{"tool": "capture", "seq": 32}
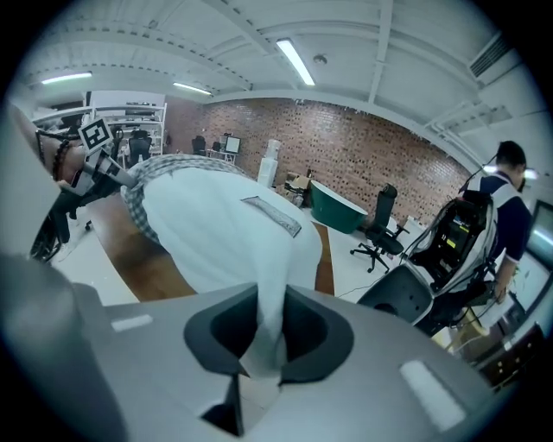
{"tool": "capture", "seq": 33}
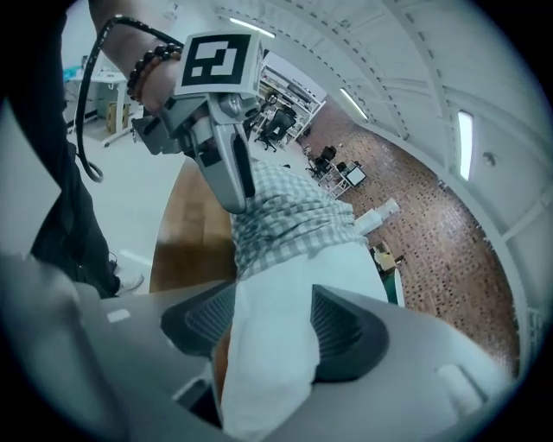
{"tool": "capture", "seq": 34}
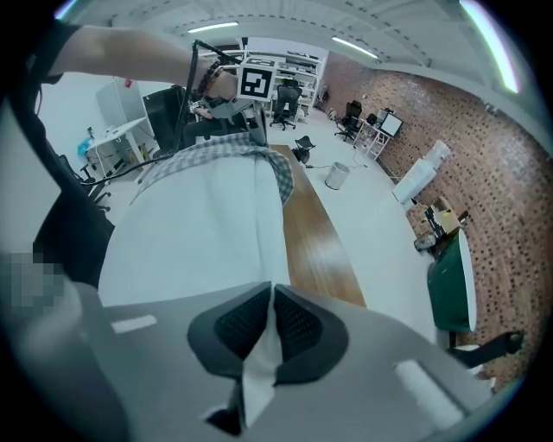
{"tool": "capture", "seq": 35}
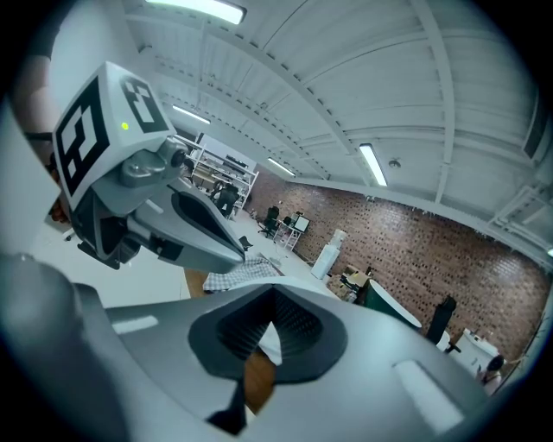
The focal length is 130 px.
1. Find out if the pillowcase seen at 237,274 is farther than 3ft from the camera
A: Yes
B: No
B: No
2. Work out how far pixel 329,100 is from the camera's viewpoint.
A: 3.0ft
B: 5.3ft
B: 5.3ft
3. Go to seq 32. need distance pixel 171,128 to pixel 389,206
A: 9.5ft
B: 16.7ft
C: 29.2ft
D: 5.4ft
C: 29.2ft
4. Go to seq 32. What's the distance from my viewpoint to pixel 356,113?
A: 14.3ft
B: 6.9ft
B: 6.9ft
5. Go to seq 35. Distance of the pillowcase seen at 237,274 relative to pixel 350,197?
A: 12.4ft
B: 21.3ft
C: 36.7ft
A: 12.4ft
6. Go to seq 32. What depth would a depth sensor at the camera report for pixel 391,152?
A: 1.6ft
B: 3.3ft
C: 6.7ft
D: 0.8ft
C: 6.7ft
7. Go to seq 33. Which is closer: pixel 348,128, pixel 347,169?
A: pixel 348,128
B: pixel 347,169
B: pixel 347,169
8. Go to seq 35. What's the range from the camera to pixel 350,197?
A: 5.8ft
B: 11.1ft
B: 11.1ft
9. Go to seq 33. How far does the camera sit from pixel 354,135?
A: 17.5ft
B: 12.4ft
B: 12.4ft
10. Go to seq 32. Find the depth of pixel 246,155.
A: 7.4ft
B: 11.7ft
B: 11.7ft
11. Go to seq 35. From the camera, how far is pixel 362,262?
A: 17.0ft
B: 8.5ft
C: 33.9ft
B: 8.5ft
